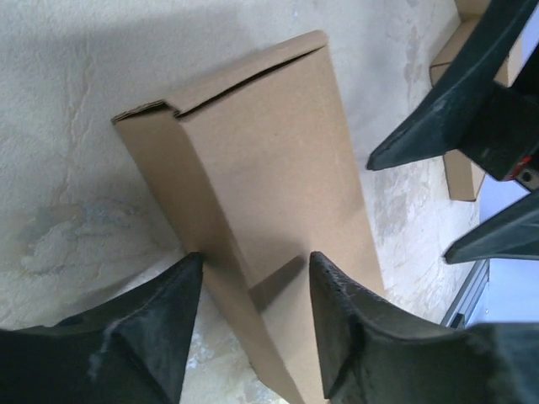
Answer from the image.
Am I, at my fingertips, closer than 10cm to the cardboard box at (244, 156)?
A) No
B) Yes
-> B
